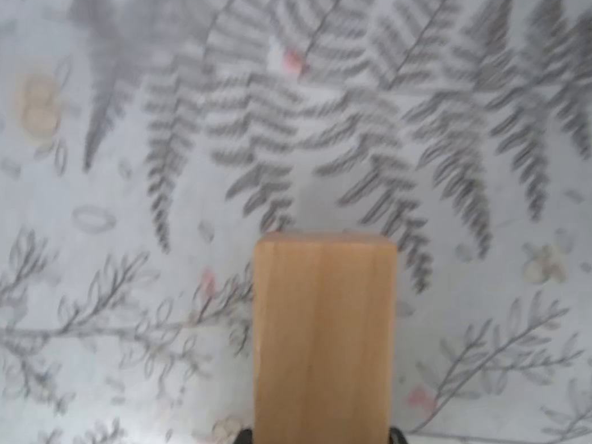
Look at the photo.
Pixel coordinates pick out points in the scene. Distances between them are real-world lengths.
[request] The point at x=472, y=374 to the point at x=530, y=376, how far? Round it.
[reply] 2 centimeters
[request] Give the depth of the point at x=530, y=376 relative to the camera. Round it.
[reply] 11 centimeters
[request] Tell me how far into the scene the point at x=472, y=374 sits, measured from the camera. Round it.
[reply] 11 centimeters
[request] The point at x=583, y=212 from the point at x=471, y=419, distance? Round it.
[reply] 7 centimeters
